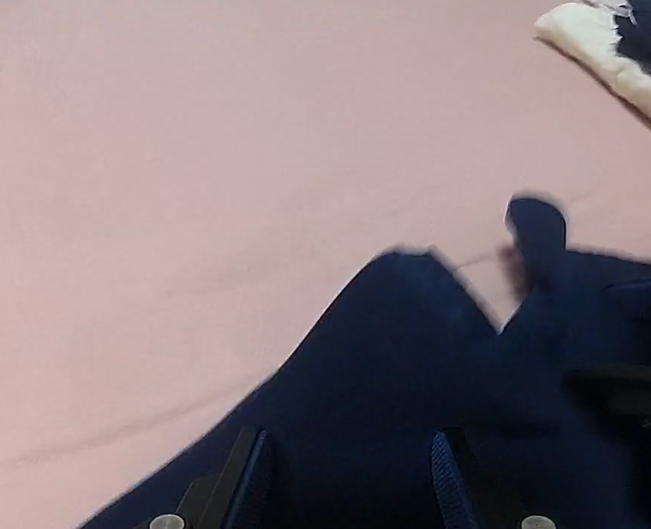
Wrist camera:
Is it the point at <258, 447> or the point at <436, 297> that's farther from the camera?
=> the point at <436, 297>
Is it the dark navy garment @ <402, 375> or the bed @ <207, 106> that's farther from the camera?
=> the bed
Is it the point at <398, 94> or the point at <499, 226> that's farther from the camera?
=> the point at <398, 94>
Is it the point at <559, 164> or the point at <270, 270> that's farther from the camera?
=> the point at <559, 164>
